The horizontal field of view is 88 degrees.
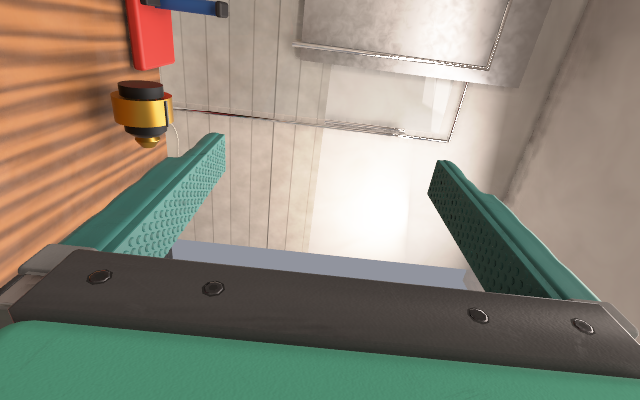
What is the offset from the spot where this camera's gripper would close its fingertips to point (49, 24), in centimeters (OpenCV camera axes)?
(-38.6, -22.5, 26.0)

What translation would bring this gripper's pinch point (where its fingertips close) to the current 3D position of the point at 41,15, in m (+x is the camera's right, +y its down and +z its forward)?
(-0.385, -0.229, 0.245)

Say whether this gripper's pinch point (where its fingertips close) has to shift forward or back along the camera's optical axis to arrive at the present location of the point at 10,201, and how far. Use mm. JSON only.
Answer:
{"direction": "forward", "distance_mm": 230}

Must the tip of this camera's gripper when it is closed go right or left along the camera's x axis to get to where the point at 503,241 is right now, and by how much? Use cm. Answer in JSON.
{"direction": "right", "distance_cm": 6.4}

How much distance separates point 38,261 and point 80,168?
587 mm

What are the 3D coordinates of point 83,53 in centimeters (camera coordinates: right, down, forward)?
(-38.4, -23.8, 54.0)

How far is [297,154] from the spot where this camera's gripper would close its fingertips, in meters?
2.24

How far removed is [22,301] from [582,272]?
7.509 ft

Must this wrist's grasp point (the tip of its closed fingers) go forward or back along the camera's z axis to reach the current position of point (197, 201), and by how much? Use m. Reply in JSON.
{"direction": "back", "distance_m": 0.044}

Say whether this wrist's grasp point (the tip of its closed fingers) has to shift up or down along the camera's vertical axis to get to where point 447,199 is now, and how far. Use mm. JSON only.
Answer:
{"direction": "down", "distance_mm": 22}

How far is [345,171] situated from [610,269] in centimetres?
159.5

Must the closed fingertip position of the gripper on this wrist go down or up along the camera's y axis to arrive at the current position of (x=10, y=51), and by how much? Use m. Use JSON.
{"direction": "up", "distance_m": 0.163}

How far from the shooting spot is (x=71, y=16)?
506 mm

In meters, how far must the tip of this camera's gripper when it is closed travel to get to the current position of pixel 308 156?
2.24

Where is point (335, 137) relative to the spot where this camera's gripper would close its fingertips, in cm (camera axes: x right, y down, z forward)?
(10.4, -42.2, 215.1)

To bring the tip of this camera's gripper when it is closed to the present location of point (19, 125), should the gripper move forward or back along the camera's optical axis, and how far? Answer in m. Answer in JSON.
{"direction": "forward", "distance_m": 0.231}

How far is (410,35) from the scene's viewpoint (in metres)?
1.99

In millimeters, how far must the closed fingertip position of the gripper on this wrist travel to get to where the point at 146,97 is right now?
482

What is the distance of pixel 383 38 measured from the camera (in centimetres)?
199.8

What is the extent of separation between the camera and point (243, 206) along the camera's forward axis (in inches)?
103.55
